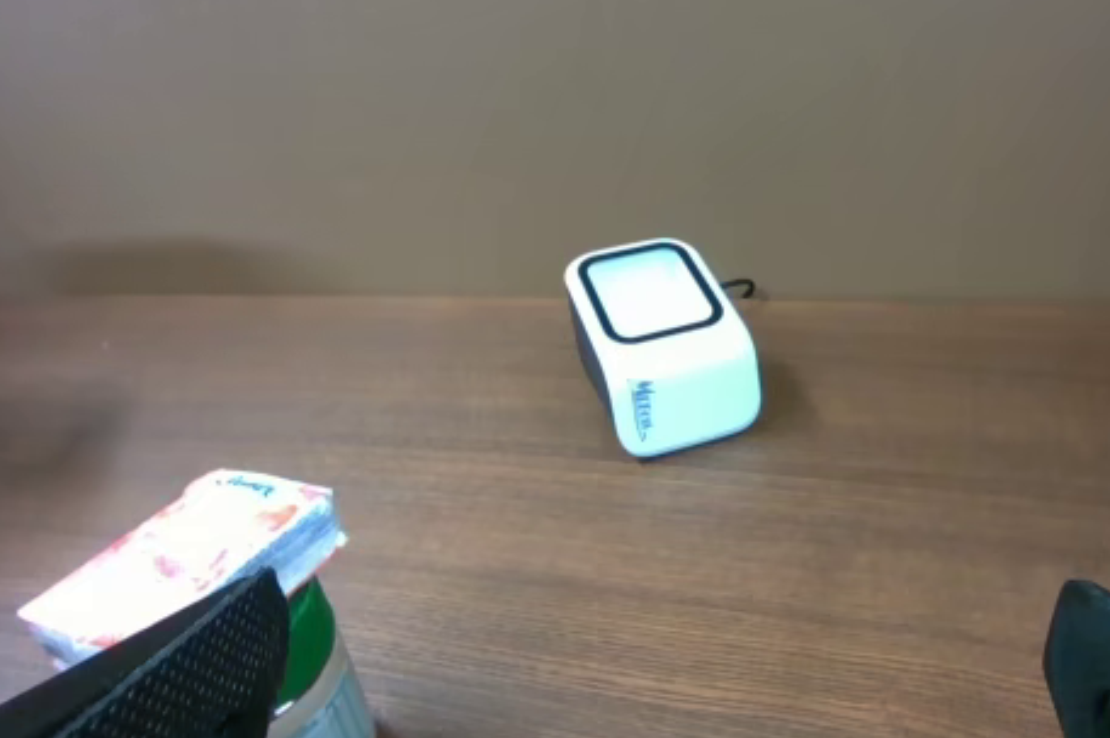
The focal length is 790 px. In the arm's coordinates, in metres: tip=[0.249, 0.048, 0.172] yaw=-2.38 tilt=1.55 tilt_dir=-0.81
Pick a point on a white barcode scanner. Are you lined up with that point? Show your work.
White barcode scanner: at (666, 350)
Where the gripper would land if lowered vertically: below the image
Gap right in the image ≈ -0.013 m
Gap up in the image ≈ 0.323 m
Image right, in the arm's axes = (cos(yaw), sin(yaw)) = (cos(-2.38), sin(-2.38)) = (-0.724, -0.690)
Image up, in the arm's axes = (-sin(yaw), cos(yaw)) = (0.690, -0.724)
Move = gap right · image right + gap up · image up = -0.013 · (-0.724, -0.690) + 0.323 · (0.690, -0.724) = (0.232, -0.225) m
New position = tip + move = (0.249, 0.048) + (0.232, -0.225) = (0.481, -0.177) m
Distance to move = √(0.232² + (-0.225)²) = 0.323 m
Lined up (within 0.02 m)? 0.323 ≥ 0.02, so no
